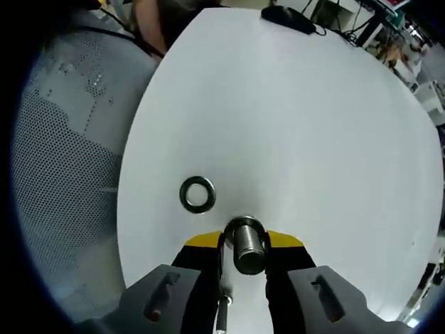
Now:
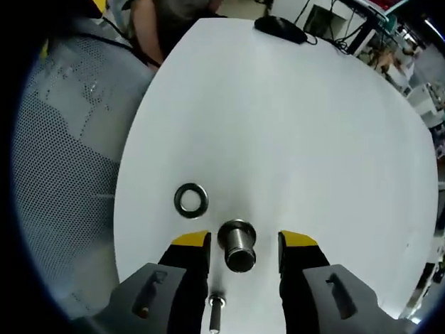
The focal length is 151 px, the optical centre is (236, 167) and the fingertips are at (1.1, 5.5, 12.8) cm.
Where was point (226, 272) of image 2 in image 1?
[233, 269]
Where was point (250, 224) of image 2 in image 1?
[258, 221]
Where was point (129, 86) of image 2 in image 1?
[132, 77]
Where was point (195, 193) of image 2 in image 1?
[202, 186]
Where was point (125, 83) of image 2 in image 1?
[128, 74]
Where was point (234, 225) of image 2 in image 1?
[242, 222]
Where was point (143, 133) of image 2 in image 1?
[146, 124]
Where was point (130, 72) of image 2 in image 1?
[133, 63]
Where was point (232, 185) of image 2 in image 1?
[238, 179]
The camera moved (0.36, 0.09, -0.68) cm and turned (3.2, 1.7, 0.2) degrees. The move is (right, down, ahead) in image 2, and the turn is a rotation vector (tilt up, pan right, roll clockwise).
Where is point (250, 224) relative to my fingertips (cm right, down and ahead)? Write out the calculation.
Match in image 1: (258, 221)
Lens distortion: small
Without the rotation = (258, 221) rotated by (-3.2, -1.7, -0.2) degrees = (254, 230)
Disparity in y = 230 − 224 = 6 px, too small to triangulate
Estimated depth ≈ 14.0 cm
Right of the camera ≈ 1.4 cm
Down from the camera ≈ 5.6 cm
Offset = (right, down, depth) − fingertips = (1.4, 5.6, 14.0) − (1.1, 5.5, 12.8) = (0.3, 0.1, 1.2) cm
Between the fingers? maybe
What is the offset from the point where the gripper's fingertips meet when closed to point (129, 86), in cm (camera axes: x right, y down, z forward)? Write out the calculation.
Match in image 1: (132, 77)
Lens distortion: too large to triangulate
Estimated depth ≈ 15.7 cm
Right of the camera ≈ -16.0 cm
Down from the camera ≈ -12.0 cm
Offset = (right, down, depth) − fingertips = (-16.0, -12.0, 15.7) − (1.1, 5.5, 12.8) = (-17.1, -17.5, 2.9) cm
Between the fingers? no
